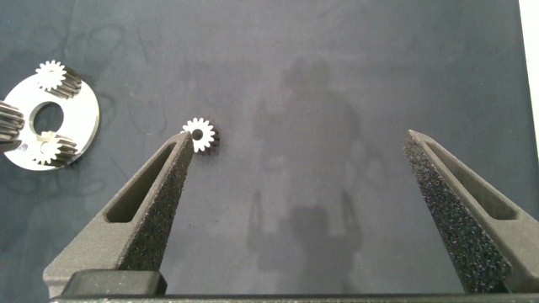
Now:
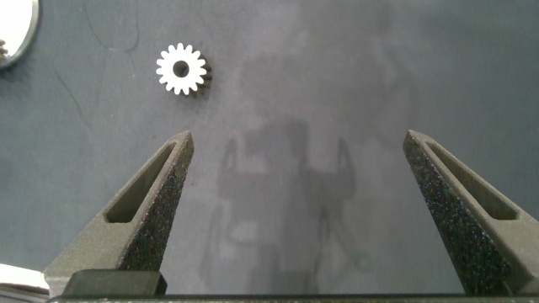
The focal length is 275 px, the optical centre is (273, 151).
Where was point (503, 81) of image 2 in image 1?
[433, 96]
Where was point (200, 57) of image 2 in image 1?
[209, 124]
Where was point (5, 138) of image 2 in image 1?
[74, 213]
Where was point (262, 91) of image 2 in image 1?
[257, 140]
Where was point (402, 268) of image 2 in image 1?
[407, 263]
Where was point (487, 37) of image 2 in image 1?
[409, 70]
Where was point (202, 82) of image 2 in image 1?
[213, 140]
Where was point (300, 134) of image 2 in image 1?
[292, 165]
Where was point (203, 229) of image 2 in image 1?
[229, 259]
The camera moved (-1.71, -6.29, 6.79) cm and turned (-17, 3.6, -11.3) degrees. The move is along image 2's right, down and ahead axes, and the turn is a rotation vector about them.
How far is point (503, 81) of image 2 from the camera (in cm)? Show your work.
Match in image 1: (433, 96)
Lens distortion: small
Without the rotation = (433, 96) rotated by (17, -3.6, 11.3) degrees = (440, 42)
Disparity in x = 440 - 503 = -63 px
Pixels from centre = 440 - 273 = 167 px
Depth = (focal length · move right - pixels from centre · move ahead) / disparity = (275 · (-1.71) - 167 · 6.79) / (-63) = (-470.25 - 1133.93) / (-63) = -1604.18 / (-63) = 25.5 cm
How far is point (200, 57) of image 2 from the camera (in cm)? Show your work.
Match in image 1: (209, 124)
Lens distortion: small
Without the rotation = (209, 124) rotated by (17, -3.6, 11.3) degrees = (200, 20)
Disparity in y = 20 - 57 = -37 px
Pixels from centre = 20 - 151 = -131 px
Depth = (focal length · move down - pixels from centre · move ahead) / disparity = (275 · (-6.29) - (-131) · 6.79) / (-37) = (-1729.75 - (-889.49)) / (-37) = -840.26 / (-37) = 22.7 cm
